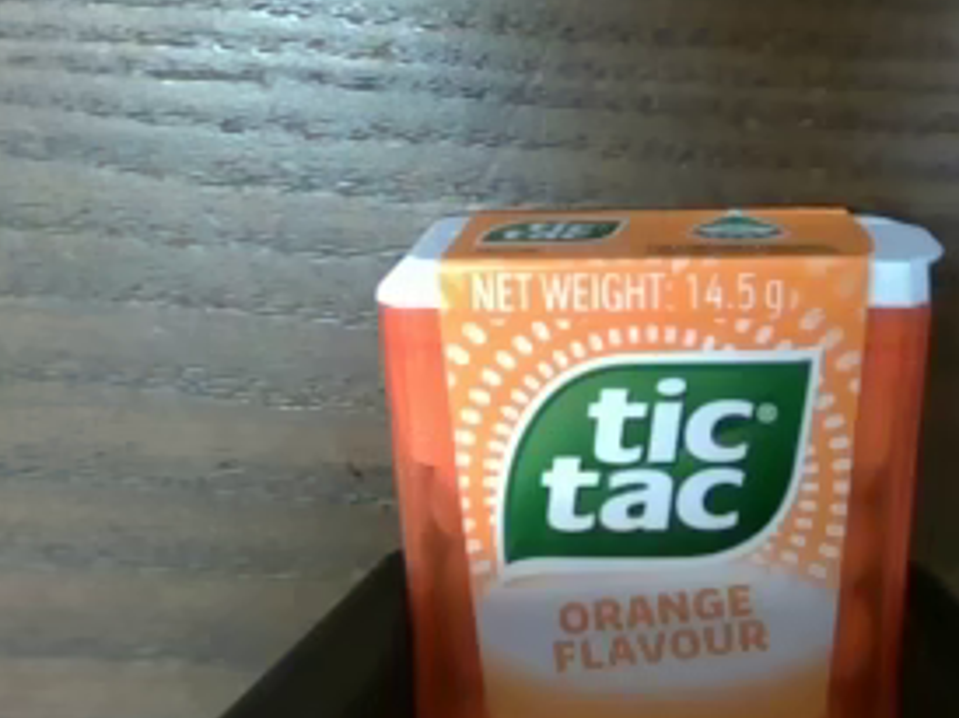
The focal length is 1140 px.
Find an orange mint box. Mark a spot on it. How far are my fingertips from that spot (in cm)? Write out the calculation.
Where the fingertips would meet: at (636, 633), depth ~ 9.6 cm
Orange mint box: at (652, 362), depth ~ 7.1 cm
Ahead = object depth - fingertip depth = 7.1 - 9.6 = -2.5 cm
Right of the fingertips ~ 0.1 cm
Down from the fingertips ~ -2.6 cm
Total distance = sqrt(ahead**2 + right**2 + down**2) = sqrt((-2.5)**2 + 0.1**2 + (-2.6)**2) = 3.6 cm
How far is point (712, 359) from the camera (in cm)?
7.1
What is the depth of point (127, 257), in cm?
9.0
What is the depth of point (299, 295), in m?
0.09
